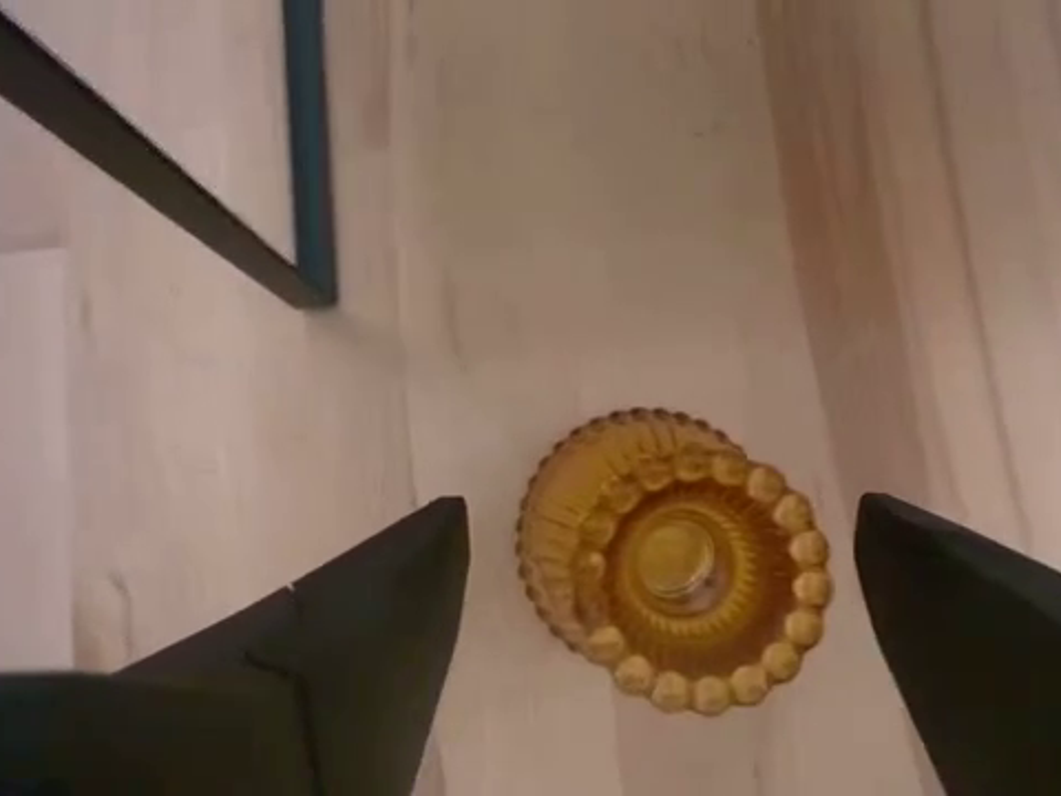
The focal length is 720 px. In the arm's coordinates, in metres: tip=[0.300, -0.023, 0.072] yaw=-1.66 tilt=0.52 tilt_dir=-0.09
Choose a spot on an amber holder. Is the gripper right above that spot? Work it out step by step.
Amber holder: pixel (673, 542)
Going straight down, the gripper lands at: (668, 524)
Offset right in the picture ≈ 0.001 m
Offset up in the picture ≈ -0.003 m
Picture right, in the arm's axes = (cos(yaw), sin(yaw)) = (cos(-1.66), sin(-1.66)) = (-0.089, -0.996)
Picture up, in the arm's axes = (-sin(yaw), cos(yaw)) = (0.996, -0.089)
Move = offset right × picture right + offset up × picture up = 0.001 × (-0.089, -0.996) + (-0.003) × (0.996, -0.089) = (-0.003, -0.001) m
Goal = tip + move = (0.300, -0.023) + (-0.003, -0.001) = (0.297, -0.024) m
Distance to move = √((-0.003)² + (-0.001)²) = 0.003 m
Lined up (within 0.02 m)? 0.003 < 0.02, so yes
